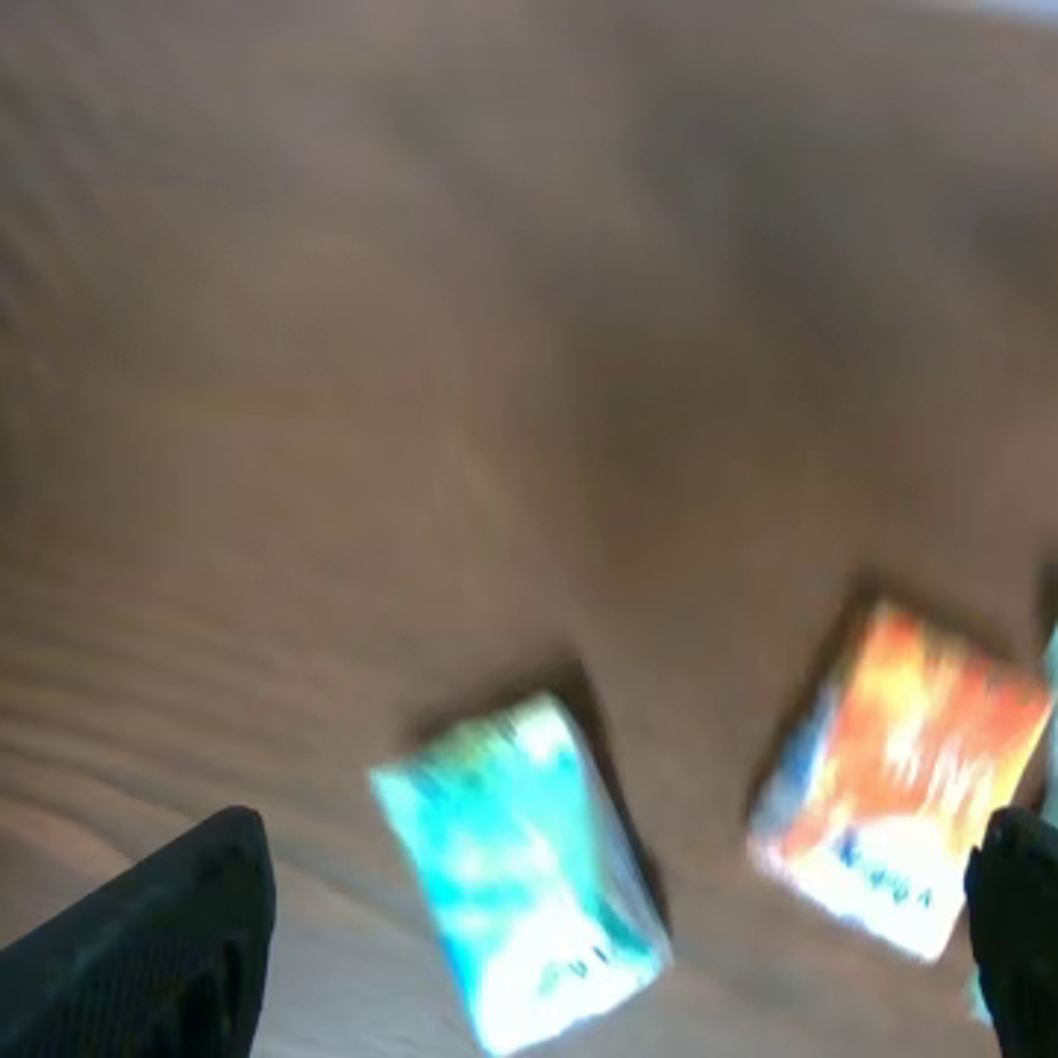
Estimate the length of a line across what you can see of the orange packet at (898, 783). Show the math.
True span ~ 7.8 cm
Edge pixels: (831, 913), (969, 647)
Span in the image = sqrt((969 - 831)**2 + (913 - 647)**2) = 300 px
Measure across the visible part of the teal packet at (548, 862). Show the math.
True span ~ 5.1 cm
Edge pixels: (433, 910), (623, 832)
Span in the image = sqrt((623 - 433)**2 + (910 - 832)**2) = 205 px
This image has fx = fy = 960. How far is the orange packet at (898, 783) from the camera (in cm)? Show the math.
Distance from the camera = focal length * true span / span in the image = 960 * 7.8 / 300 = 25.0 cm
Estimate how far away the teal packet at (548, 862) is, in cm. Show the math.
Distance from the camera = focal length * true span / span in the image = 960 * 5.1 / 205 = 23.9 cm
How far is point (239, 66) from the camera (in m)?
0.316
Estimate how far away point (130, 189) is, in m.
0.305
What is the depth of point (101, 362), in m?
0.291
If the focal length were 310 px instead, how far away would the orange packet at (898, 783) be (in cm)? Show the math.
Distance from the camera = focal length * true span / span in the image = 310 * 7.8 / 300 = 8.1 cm
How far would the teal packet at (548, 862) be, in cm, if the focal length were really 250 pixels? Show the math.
Distance from the camera = focal length * true span / span in the image = 250 * 5.1 / 205 = 6.2 cm
